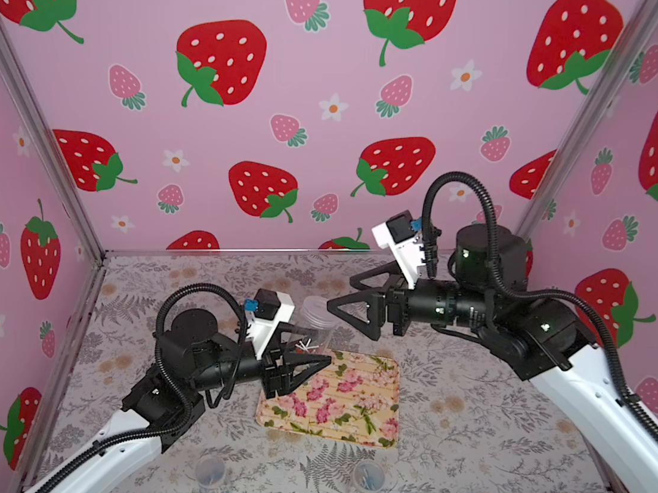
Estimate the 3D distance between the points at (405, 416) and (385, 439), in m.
0.072
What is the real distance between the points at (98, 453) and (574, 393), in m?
0.502
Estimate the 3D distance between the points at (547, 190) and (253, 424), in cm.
91.1
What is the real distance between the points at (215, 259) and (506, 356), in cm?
88.9
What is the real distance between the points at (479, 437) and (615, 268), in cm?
44.3
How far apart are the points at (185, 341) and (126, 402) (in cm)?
10.9
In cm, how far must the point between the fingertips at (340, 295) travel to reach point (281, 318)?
10.1
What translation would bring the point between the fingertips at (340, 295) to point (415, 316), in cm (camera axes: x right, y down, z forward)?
8.7, 2.6, -6.5
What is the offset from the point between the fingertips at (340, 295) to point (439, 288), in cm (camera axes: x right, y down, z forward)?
11.3, -0.9, -7.7
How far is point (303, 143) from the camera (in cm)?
102.2
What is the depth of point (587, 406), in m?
0.429
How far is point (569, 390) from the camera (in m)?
0.435
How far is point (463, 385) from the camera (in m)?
0.978
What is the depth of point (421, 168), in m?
1.077
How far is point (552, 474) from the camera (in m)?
0.853
